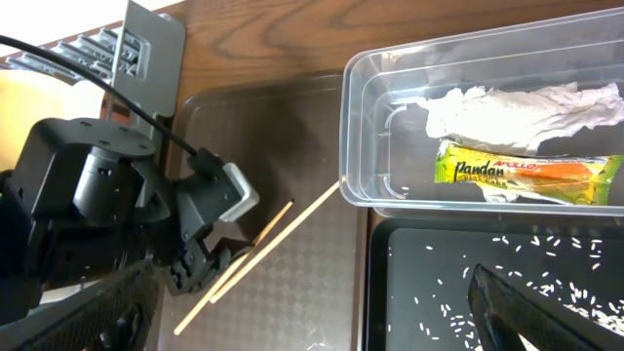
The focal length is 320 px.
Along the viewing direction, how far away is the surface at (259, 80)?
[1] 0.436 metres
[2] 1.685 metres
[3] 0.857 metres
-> 1
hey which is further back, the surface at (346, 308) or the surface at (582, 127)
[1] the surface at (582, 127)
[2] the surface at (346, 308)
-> 2
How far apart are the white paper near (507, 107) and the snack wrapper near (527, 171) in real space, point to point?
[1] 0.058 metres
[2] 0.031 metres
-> 1
